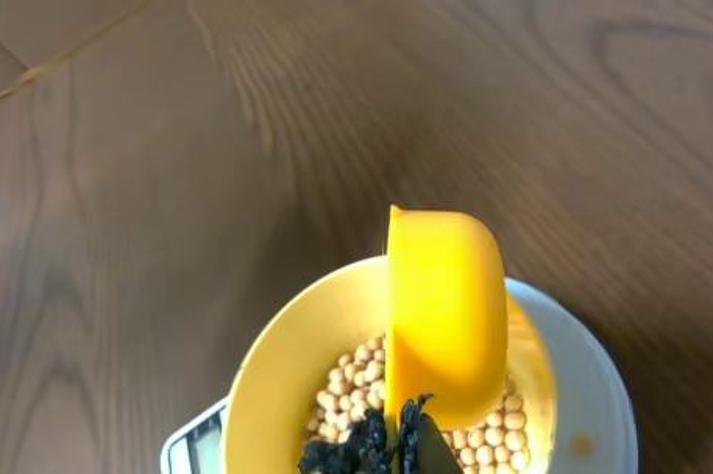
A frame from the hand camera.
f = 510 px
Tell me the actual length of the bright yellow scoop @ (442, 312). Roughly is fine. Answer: 2 in
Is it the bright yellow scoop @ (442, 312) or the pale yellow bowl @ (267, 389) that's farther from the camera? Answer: the pale yellow bowl
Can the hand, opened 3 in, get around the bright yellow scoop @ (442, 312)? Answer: yep
